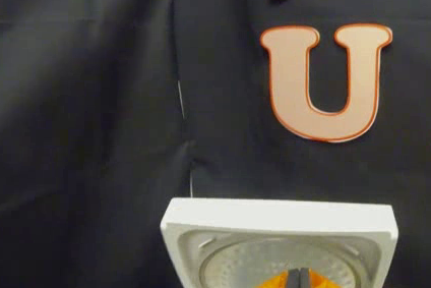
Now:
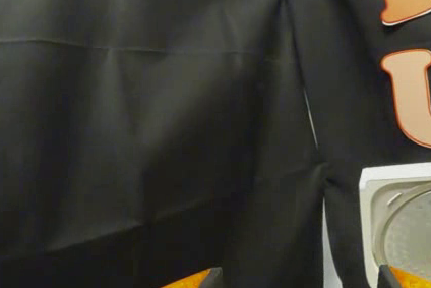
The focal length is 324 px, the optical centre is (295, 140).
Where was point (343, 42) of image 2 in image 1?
[226, 10]
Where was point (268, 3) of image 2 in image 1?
out of view
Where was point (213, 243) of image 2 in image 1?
[62, 235]
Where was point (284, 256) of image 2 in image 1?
[144, 244]
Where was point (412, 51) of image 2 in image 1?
[296, 28]
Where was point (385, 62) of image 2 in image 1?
[265, 37]
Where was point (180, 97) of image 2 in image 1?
[20, 75]
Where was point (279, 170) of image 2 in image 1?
[135, 152]
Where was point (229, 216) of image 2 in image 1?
[76, 205]
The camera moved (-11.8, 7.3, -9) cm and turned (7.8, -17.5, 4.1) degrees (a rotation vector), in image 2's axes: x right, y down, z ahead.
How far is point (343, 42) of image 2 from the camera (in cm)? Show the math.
Match in image 1: (226, 10)
Lens distortion: too large to triangulate
Depth by eye: about 103.6 cm
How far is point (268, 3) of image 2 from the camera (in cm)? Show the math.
Match in image 1: out of view, so can't triangulate
Depth by eye: about 107.4 cm
